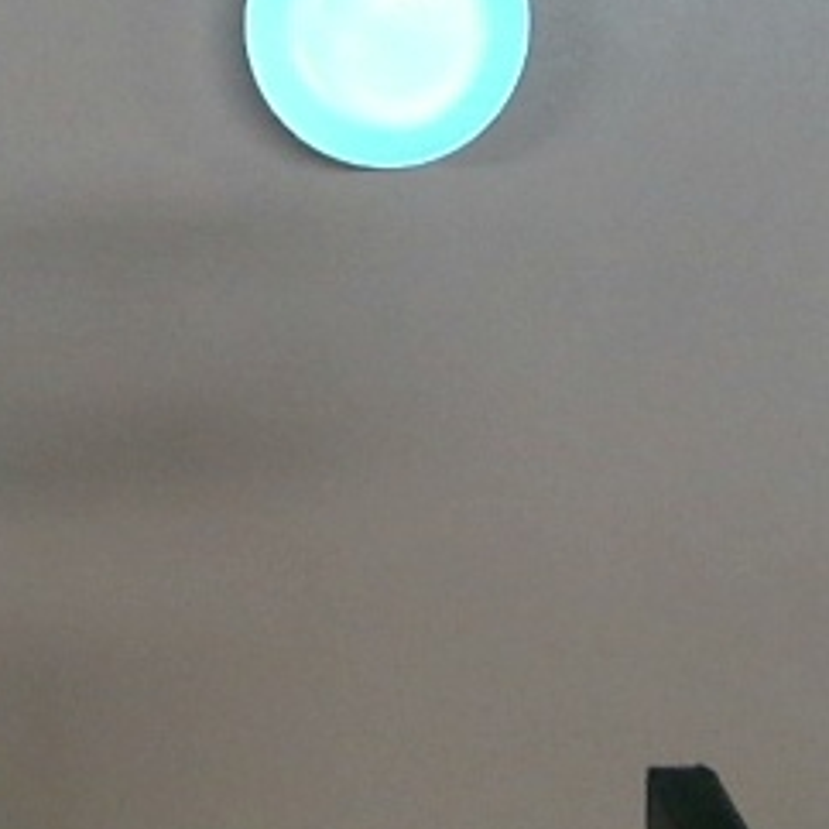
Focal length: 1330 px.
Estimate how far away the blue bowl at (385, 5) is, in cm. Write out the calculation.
Actual span ≈ 12.3 cm
Edges: (248, 23), (529, 23)
Span in the image = 529 − 248 = 281 px
Depth = focal length × actual span / span in the image = 1330 × 12.3 / 281 = 58.2 cm
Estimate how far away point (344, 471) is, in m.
0.645
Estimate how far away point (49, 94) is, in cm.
61.3
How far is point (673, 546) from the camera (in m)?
0.645
